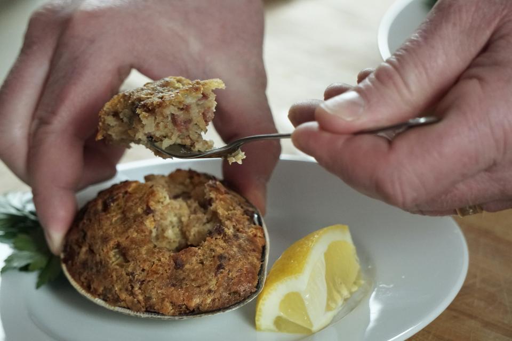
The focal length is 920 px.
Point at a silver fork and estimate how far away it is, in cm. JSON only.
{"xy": [258, 137], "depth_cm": 38.3}
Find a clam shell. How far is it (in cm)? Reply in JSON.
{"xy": [183, 316], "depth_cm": 40.3}
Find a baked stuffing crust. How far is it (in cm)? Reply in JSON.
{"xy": [167, 245], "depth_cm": 43.0}
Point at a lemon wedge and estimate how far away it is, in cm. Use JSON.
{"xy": [309, 282], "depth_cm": 41.7}
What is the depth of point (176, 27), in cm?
51.8
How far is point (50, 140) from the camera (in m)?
0.472
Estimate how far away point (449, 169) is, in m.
0.352
